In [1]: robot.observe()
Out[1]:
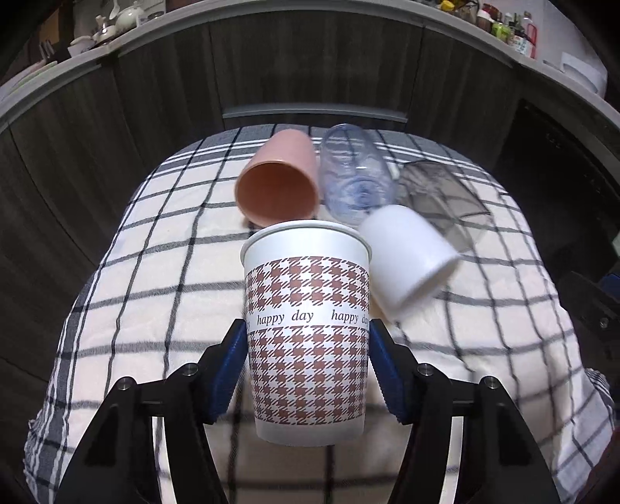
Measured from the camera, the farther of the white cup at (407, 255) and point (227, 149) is point (227, 149).
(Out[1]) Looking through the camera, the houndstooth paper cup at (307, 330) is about 0.086 meters away.
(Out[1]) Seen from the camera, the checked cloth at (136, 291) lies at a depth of 0.178 meters.
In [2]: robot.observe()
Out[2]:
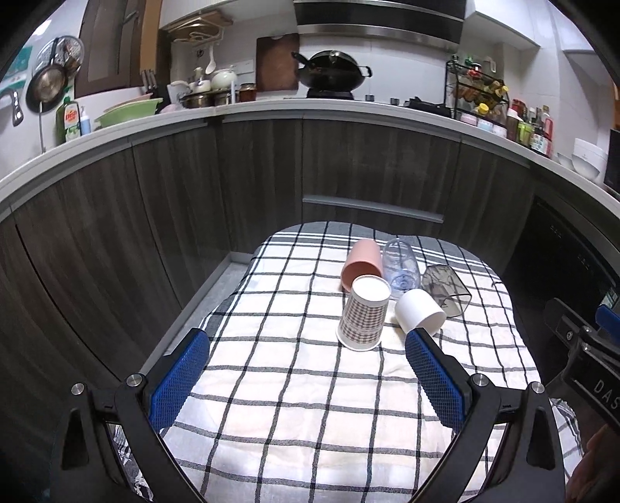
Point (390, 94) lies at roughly 1.047 meters from the camera.
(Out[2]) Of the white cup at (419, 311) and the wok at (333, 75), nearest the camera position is the white cup.
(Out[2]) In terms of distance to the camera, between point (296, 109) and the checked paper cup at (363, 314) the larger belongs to point (296, 109).
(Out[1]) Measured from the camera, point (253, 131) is 0.370 meters away.
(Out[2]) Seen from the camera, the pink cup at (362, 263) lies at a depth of 0.404 meters.
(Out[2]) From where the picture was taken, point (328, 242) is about 0.560 meters away.
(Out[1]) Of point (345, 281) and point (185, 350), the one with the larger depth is point (185, 350).
